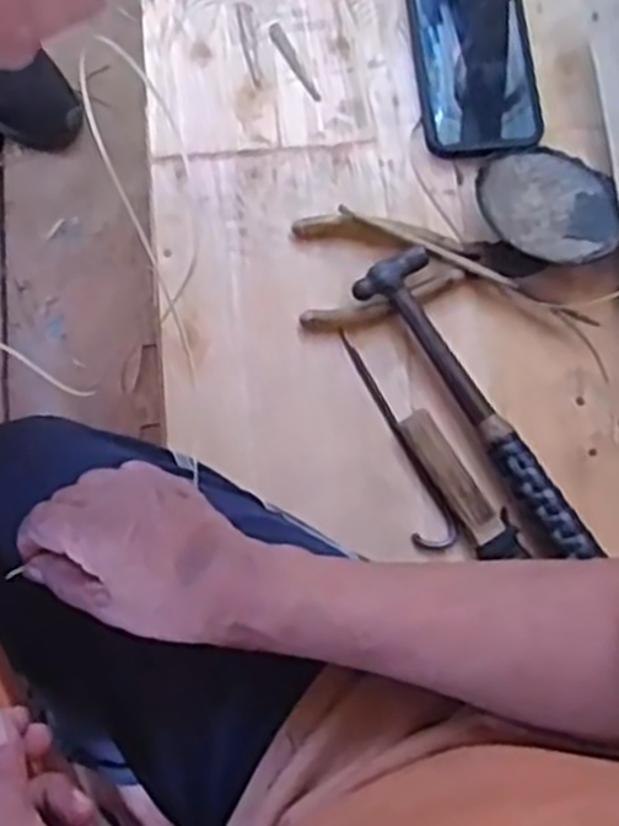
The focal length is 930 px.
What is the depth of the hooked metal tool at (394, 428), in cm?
60.9
